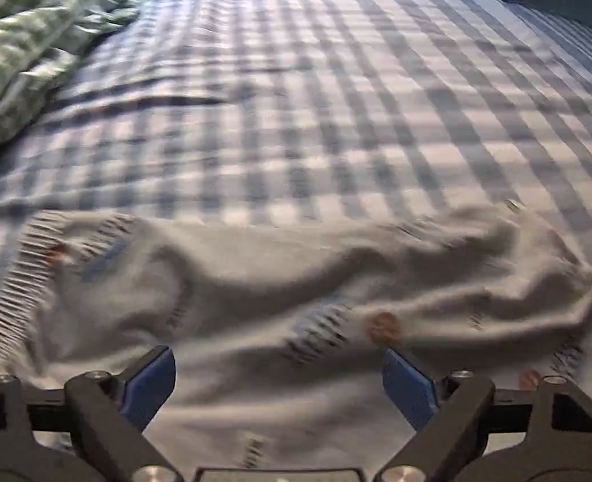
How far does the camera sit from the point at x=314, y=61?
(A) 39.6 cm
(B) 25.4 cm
(A)
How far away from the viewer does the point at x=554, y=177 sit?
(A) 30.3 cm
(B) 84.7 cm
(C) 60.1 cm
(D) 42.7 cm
(A)
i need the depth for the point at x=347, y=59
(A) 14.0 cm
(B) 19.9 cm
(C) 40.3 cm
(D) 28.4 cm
(C)
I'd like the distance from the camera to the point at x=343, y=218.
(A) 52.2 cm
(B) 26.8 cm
(B)
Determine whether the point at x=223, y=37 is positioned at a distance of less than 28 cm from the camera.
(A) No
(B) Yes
(A)
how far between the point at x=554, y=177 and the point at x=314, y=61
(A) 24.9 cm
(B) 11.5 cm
(A)
